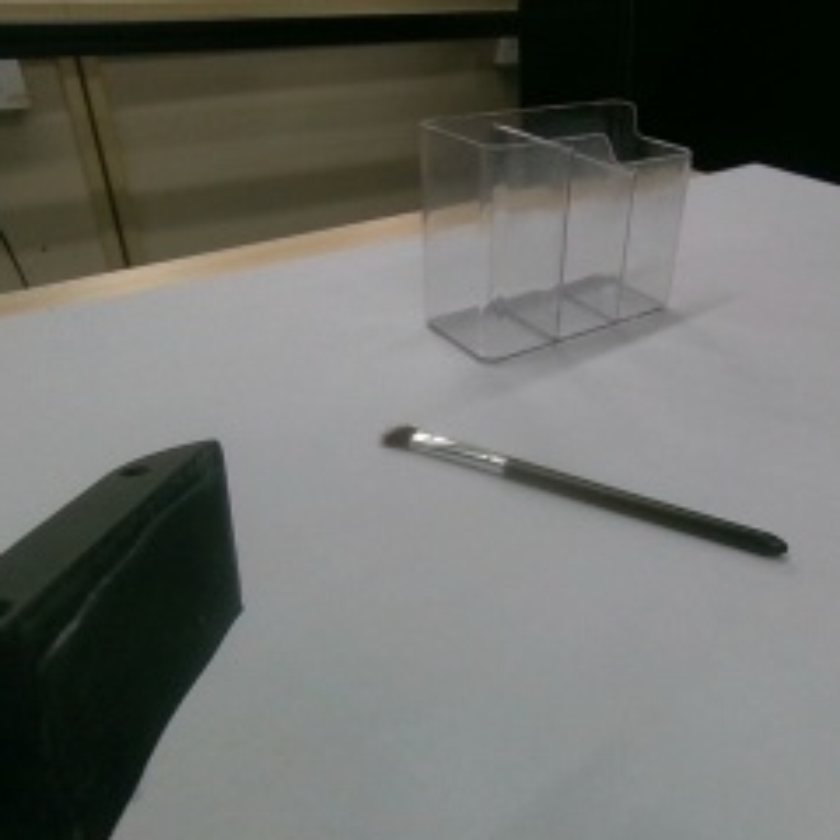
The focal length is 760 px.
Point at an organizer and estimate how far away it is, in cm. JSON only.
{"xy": [554, 190], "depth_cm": 33.3}
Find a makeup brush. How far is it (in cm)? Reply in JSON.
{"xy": [432, 446], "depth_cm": 29.8}
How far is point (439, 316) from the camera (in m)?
0.376
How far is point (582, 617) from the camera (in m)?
0.227
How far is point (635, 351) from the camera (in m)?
0.376
